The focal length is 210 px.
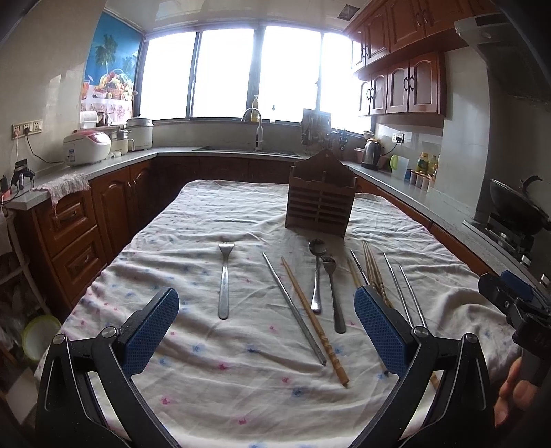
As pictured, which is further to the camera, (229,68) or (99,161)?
(229,68)

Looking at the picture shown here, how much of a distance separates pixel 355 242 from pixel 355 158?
167.8 cm

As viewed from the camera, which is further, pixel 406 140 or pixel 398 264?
pixel 406 140

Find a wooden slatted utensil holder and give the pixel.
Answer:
[320, 200]

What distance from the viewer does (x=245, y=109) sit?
1.948 m

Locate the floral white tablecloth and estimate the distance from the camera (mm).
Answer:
(240, 379), 164 mm

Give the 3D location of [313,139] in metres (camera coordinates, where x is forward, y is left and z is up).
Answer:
(1.708, -0.417, 0.753)

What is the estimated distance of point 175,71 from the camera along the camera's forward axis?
1.722 meters

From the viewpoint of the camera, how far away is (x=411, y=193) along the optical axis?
2.745ft

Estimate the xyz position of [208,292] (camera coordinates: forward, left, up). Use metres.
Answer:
(0.275, 0.077, -0.090)

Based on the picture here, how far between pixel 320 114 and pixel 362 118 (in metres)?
0.546

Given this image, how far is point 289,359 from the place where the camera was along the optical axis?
0.188 m

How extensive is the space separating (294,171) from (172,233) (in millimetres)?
294

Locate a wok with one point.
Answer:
(517, 203)

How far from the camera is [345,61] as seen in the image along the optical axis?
1640 mm

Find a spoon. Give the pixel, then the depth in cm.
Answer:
[317, 275], 32.9 cm

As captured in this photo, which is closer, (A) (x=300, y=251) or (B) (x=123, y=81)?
(A) (x=300, y=251)

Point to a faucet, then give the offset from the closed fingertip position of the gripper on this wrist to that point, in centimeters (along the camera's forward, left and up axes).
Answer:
[259,136], offset (161.8, 5.2, 81.4)

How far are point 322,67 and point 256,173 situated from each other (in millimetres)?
1496

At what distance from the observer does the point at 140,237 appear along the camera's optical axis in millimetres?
380

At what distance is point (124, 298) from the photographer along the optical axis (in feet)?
0.762

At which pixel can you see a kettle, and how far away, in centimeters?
[372, 153], 142.9 centimeters

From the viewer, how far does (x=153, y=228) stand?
420mm
